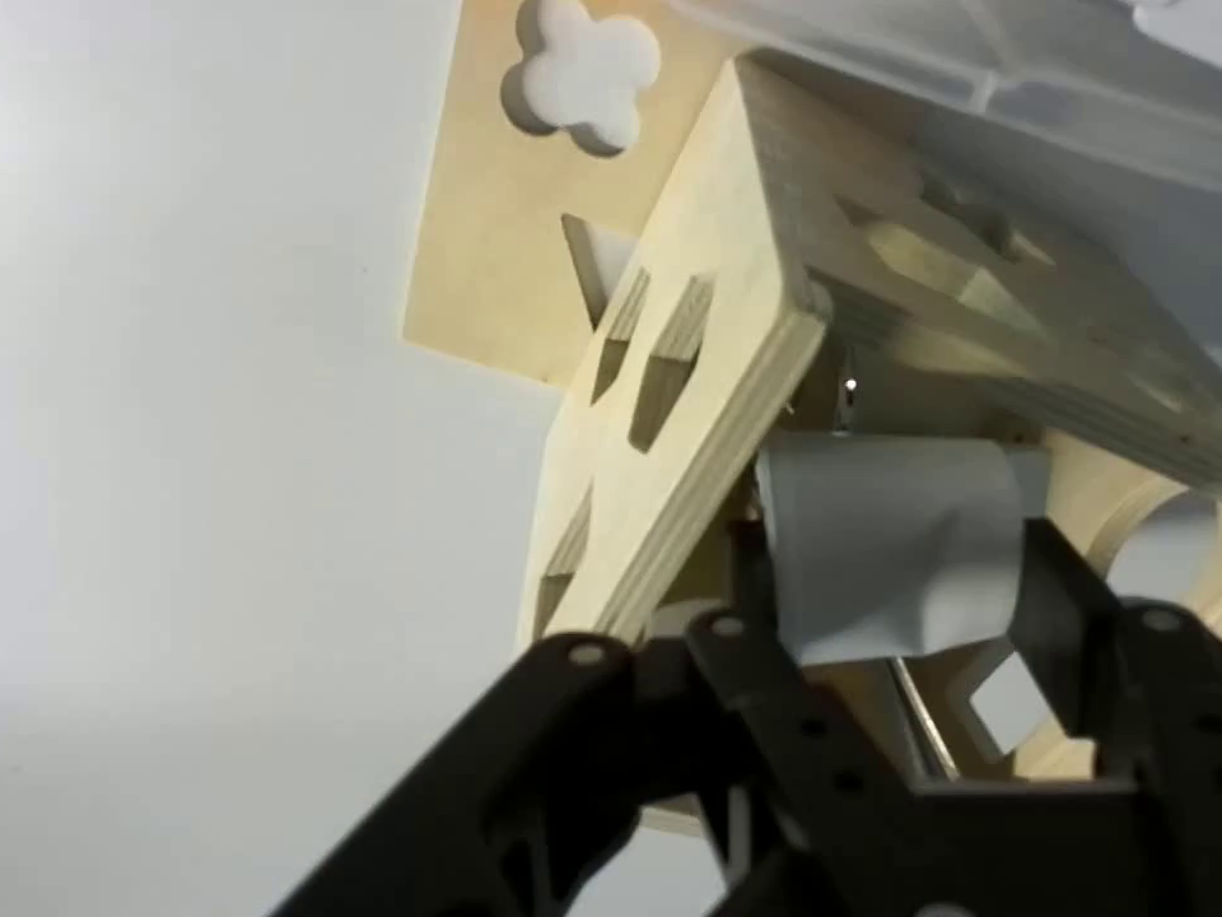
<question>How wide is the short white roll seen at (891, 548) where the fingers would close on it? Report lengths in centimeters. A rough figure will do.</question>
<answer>4 cm</answer>
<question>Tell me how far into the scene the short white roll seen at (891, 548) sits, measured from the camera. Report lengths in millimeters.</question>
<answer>157 mm</answer>
